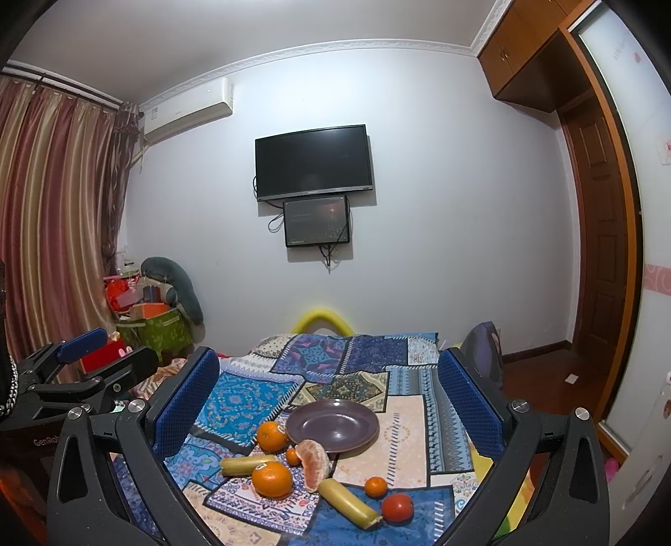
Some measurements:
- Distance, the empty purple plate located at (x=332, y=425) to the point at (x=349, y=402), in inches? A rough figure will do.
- 3 in.
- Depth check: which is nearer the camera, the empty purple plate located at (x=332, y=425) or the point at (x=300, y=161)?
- The empty purple plate located at (x=332, y=425).
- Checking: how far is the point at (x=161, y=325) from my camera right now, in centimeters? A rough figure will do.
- 144 cm.
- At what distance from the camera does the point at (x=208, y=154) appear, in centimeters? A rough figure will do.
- 161 cm.
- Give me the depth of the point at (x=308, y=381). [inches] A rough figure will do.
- 28 in.
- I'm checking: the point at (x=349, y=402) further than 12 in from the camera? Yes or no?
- Yes.
